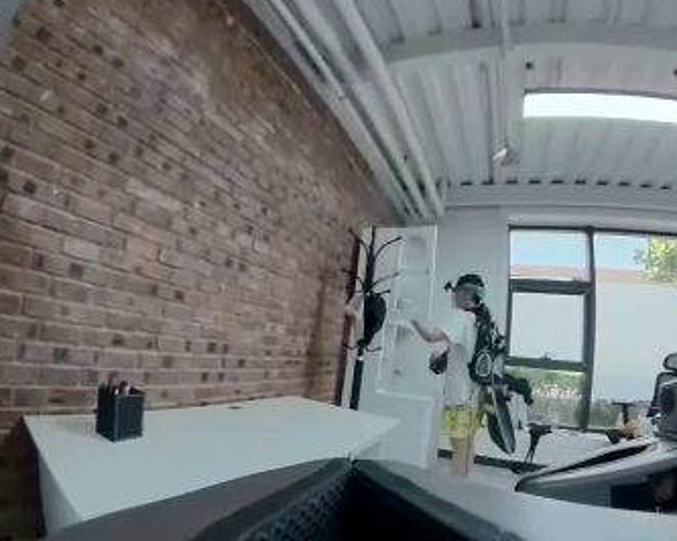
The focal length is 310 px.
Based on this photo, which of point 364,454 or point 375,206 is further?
point 375,206

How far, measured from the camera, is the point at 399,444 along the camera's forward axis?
1.698m

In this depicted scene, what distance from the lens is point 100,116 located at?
0.755 metres

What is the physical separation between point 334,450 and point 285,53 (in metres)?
1.894

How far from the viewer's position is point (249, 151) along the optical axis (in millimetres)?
1334

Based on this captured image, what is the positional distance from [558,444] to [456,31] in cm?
344.8

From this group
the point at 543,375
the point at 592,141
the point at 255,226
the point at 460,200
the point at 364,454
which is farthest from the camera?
the point at 460,200

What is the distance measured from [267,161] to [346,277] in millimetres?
1042

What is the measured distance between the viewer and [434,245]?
6.576 ft

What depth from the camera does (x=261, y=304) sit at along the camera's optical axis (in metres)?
1.419

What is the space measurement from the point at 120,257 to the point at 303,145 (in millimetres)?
1197

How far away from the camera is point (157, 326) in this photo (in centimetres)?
94.5

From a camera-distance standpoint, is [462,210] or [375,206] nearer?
[375,206]

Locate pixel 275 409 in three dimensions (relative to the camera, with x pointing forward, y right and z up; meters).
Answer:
(1.208, -0.273, -0.591)

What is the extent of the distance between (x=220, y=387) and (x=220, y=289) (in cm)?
40.8

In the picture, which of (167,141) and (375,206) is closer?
(167,141)

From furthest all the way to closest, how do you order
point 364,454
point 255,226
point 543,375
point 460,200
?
1. point 460,200
2. point 543,375
3. point 255,226
4. point 364,454

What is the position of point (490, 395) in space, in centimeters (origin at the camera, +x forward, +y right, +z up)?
(182.0, 103.4, -82.9)

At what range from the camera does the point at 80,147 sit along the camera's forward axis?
713mm

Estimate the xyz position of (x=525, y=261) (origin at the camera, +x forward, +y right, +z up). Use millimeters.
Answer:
(3012, 2016, 136)

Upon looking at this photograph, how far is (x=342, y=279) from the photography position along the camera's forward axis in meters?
2.144

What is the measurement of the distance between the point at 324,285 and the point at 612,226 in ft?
10.440

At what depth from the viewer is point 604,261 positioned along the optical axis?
2643mm
